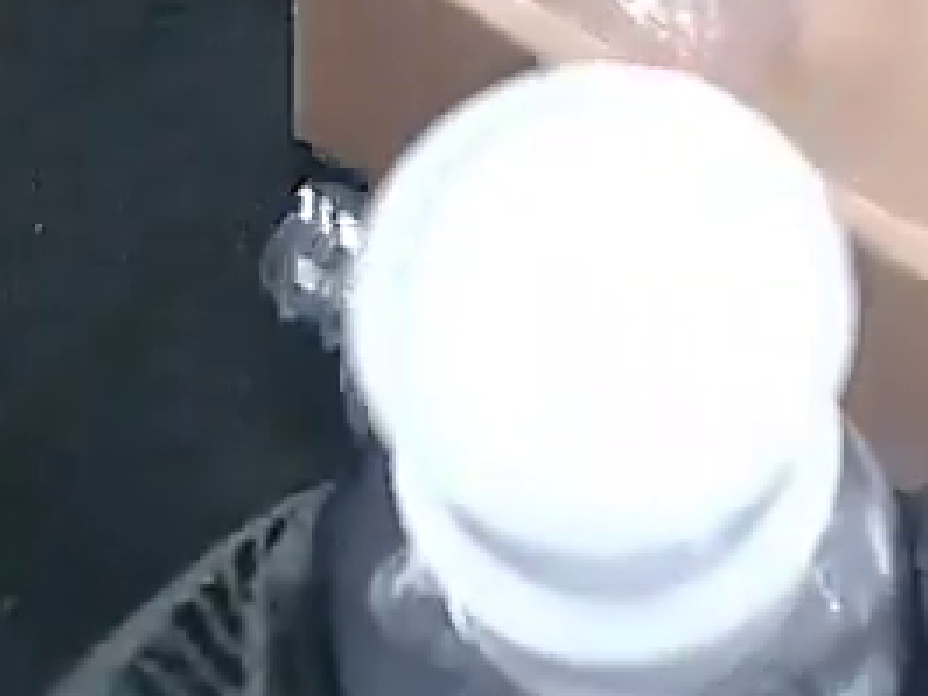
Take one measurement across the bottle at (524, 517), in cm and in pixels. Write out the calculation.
Actual span ≈ 4.1 cm
Opposite edges: (318, 550), (872, 464)
Span in pixels = √((872 - 318)² + (550 - 464)²) = 561 px
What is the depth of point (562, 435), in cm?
8.0
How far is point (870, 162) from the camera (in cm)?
26.7
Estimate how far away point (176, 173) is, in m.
0.242
